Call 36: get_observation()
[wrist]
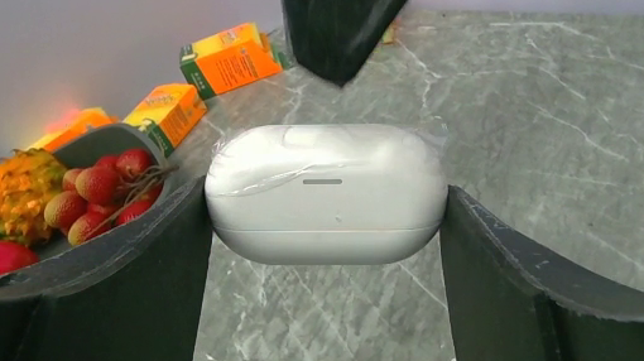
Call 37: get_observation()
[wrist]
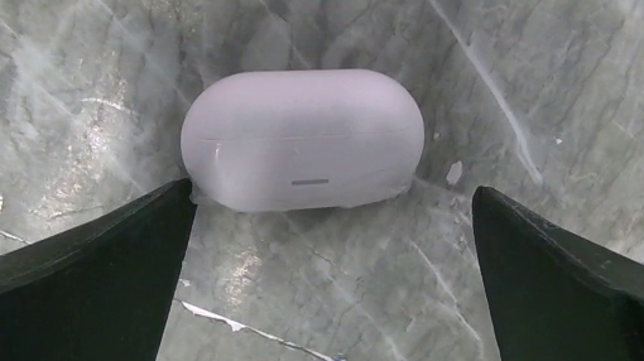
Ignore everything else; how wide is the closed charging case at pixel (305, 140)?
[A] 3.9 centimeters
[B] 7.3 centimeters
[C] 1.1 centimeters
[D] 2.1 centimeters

A

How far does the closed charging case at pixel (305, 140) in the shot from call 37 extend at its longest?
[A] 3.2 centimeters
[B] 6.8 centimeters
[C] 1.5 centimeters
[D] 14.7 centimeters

B

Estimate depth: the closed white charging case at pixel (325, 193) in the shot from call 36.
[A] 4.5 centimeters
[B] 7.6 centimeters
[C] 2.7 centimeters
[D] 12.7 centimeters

D

